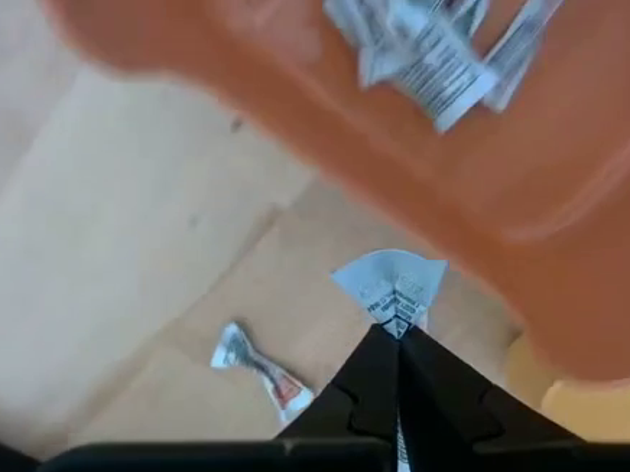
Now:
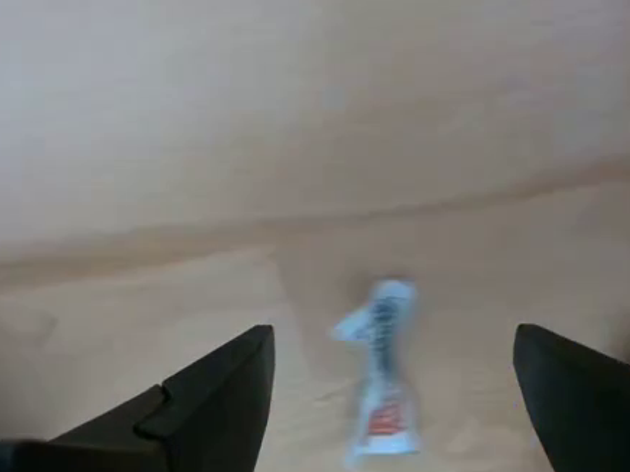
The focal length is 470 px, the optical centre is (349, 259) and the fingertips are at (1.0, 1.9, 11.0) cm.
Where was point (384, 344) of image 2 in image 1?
[246, 355]
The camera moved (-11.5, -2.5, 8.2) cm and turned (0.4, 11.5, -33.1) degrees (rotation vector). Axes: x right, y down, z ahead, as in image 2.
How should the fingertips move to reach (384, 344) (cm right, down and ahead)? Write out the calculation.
Match in image 1: (246, 355)
Lens distortion: small
Corrected for the turn = (246, 355) rotated by (-0.4, -11.5, 33.1) degrees = (105, 260)
Shift in x = 105 - 384 = -279 px
Pixels from centre = 105 - 349 = -244 px
Depth = (focal length * move right - pixels from centre * move ahead) / shift = (470 * (-11.5) - (-244) * 8.2) / (-279) = (-5405 - (-2000.8)) / (-279) = -3404.2 / (-279) = 12.2 cm
Right of the camera = (x - centre x) * depth / focal length = (384 - 349) * 12.2 / 470 = 0.9 cm
Down from the camera = (y - centre y) * depth / focal length = (344 - 259) * 12.2 / 470 = 2.2 cm
From the fingertips = (right, down, depth) - fingertips = (0.9, 2.2, 12.2) - (1.0, 1.9, 11.0) = (-0.1, 0.3, 1.2) cm
Between the fingers? maybe
